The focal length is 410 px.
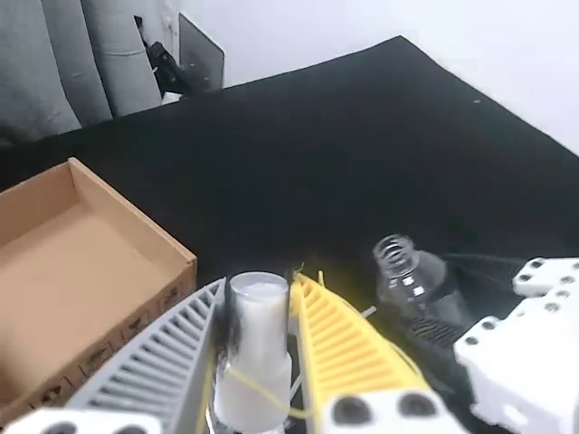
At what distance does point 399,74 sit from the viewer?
2.041ft

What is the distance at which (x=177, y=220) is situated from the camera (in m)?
0.40

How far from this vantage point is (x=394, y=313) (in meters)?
0.24

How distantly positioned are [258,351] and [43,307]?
0.29 meters

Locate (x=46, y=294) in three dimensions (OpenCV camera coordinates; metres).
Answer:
(-0.197, 0.070, 0.348)

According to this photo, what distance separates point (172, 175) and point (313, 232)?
16.4cm

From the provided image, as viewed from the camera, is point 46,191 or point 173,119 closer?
point 46,191

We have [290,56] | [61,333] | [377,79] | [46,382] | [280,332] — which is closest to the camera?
[280,332]

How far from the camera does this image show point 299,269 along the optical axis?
37.9 cm

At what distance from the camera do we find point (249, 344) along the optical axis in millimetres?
123

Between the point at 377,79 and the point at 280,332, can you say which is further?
the point at 377,79

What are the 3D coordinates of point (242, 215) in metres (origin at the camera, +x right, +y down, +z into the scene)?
(-0.038, 0.005, 0.415)

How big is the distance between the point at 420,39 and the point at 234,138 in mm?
385

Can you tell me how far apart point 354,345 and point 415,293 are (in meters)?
0.15

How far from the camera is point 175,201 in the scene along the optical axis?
1.372 ft

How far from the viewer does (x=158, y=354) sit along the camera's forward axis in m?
0.09

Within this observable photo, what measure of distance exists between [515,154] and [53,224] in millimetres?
537

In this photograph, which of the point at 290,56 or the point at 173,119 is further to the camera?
the point at 290,56

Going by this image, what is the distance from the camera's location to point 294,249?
0.39 m

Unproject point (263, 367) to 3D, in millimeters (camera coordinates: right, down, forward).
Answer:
(-5, 48, 125)

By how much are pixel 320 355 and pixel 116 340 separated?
0.24 m

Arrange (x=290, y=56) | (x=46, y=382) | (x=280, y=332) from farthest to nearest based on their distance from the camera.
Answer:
(x=290, y=56)
(x=46, y=382)
(x=280, y=332)

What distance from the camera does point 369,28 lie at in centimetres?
73.3
